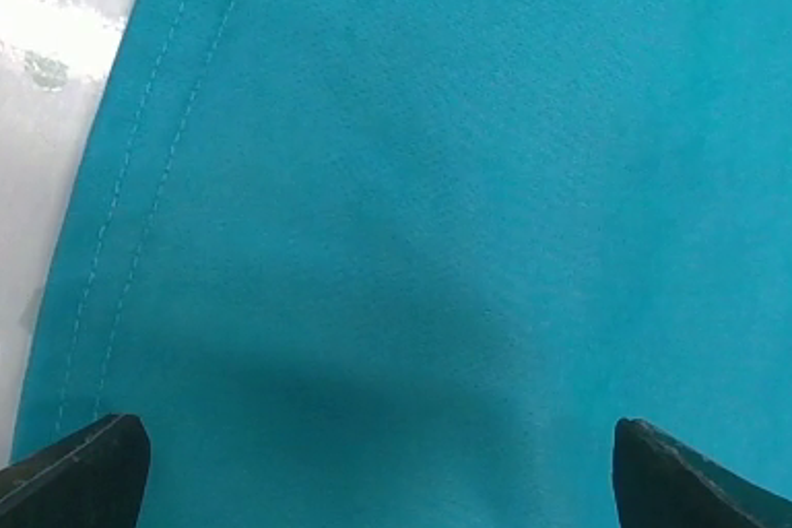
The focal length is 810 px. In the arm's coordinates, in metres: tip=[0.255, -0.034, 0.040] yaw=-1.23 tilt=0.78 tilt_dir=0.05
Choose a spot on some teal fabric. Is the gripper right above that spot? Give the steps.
Teal fabric: pixel (529, 122)
Spot straight below the gripper: (343, 399)
Gap right in the image ≈ 0.042 m
Gap up in the image ≈ 0.062 m
Image right, in the arm's axes = (cos(yaw), sin(yaw)) = (cos(-1.23), sin(-1.23)) = (0.334, -0.942)
Image up, in the arm's axes = (-sin(yaw), cos(yaw)) = (0.942, 0.334)
Move = gap right · image right + gap up · image up = 0.042 · (0.334, -0.942) + 0.062 · (0.942, 0.334) = (0.072, -0.019) m
Target = tip + move = (0.255, -0.034) + (0.072, -0.019) = (0.327, -0.053) m
Distance to move = √(0.072² + (-0.019)²) = 0.074 m
Lined up (within 0.02 m)? 0.074 ≥ 0.02, so no
